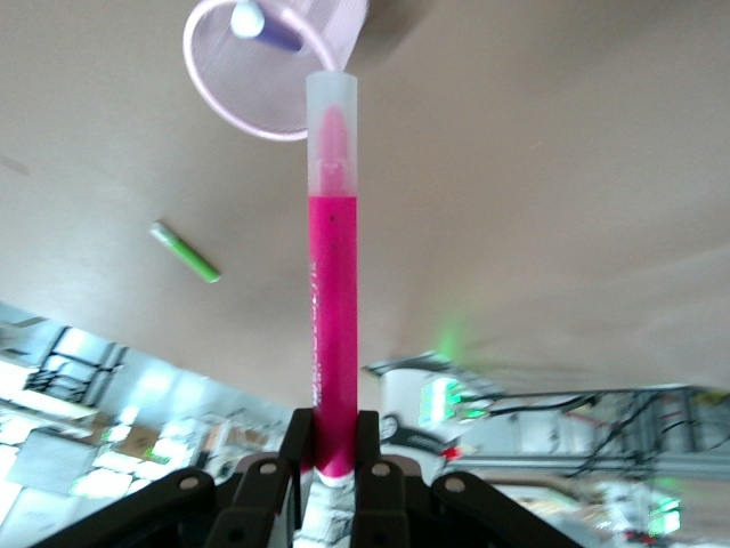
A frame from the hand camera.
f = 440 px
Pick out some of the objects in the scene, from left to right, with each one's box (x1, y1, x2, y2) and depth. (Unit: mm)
1. green marker: [149, 221, 220, 283]; 651 mm
2. pink mesh pen holder: [184, 0, 367, 142]; 275 mm
3. purple marker: [230, 0, 302, 53]; 198 mm

